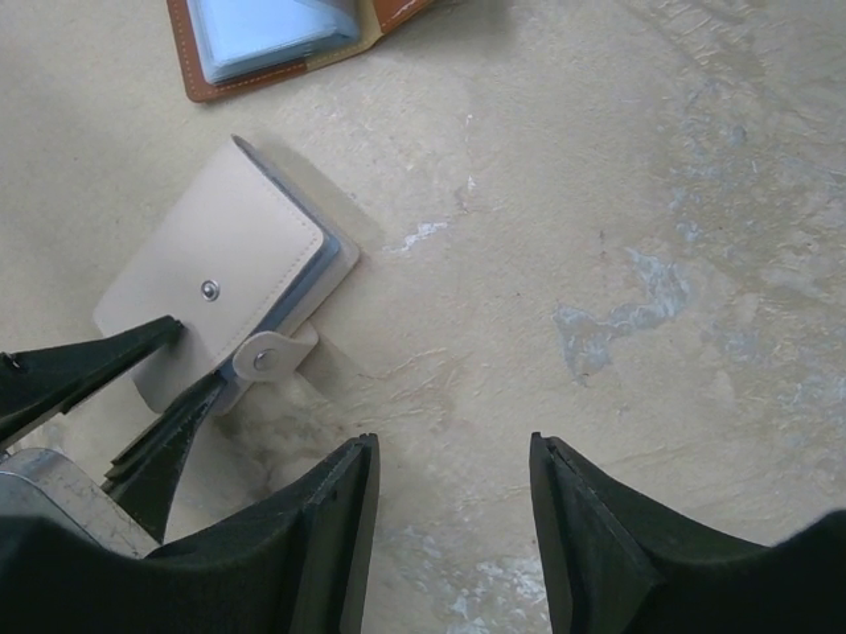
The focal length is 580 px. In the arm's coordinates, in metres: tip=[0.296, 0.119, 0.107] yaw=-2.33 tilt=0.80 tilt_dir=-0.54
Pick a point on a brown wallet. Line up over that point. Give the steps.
Brown wallet: pixel (376, 27)
Where the gripper would land: (504, 417)
Offset right in the image ≈ -0.051 m
Offset up in the image ≈ 0.165 m
Image right, in the arm's axes = (cos(yaw), sin(yaw)) = (cos(-2.33), sin(-2.33)) = (-0.688, -0.725)
Image up, in the arm's axes = (-sin(yaw), cos(yaw)) = (0.725, -0.688)
Move = offset right · image right + offset up · image up = -0.051 · (-0.688, -0.725) + 0.165 · (0.725, -0.688) = (0.155, -0.077) m
New position = tip + move = (0.296, 0.119) + (0.155, -0.077) = (0.451, 0.042) m
Distance to move = √(0.155² + (-0.077)²) = 0.173 m
Already lined up (within 0.02 m)? 0.173 ≥ 0.02, so no
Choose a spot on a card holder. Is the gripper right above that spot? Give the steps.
Card holder: pixel (239, 264)
Where the gripper would land: (504, 417)
Offset right in the image ≈ -0.104 m
Offset up in the image ≈ 0.065 m
Image right, in the arm's axes = (cos(yaw), sin(yaw)) = (cos(-2.33), sin(-2.33)) = (-0.688, -0.725)
Image up, in the arm's axes = (-sin(yaw), cos(yaw)) = (0.725, -0.688)
Move = offset right · image right + offset up · image up = -0.104 · (-0.688, -0.725) + 0.065 · (0.725, -0.688) = (0.119, 0.031) m
New position = tip + move = (0.296, 0.119) + (0.119, 0.031) = (0.415, 0.150) m
Distance to move = √(0.119² + 0.031²) = 0.123 m
Lined up (within 0.02 m)? 0.123 ≥ 0.02, so no
